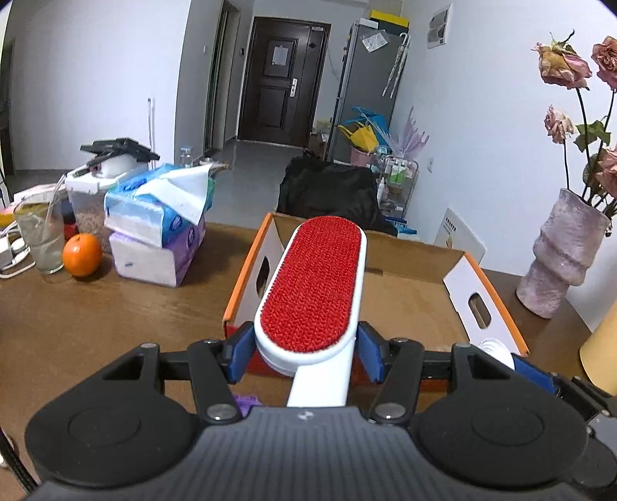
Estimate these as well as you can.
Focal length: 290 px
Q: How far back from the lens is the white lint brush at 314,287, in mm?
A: 153 millimeters.
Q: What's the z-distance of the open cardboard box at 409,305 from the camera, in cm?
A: 40.1 centimeters.
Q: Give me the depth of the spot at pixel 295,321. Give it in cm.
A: 13.3 centimeters.
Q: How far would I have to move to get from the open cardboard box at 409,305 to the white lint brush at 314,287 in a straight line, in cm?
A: 29.3 centimeters.
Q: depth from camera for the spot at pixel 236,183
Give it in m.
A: 2.699 meters.
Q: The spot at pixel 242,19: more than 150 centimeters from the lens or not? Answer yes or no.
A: Yes.
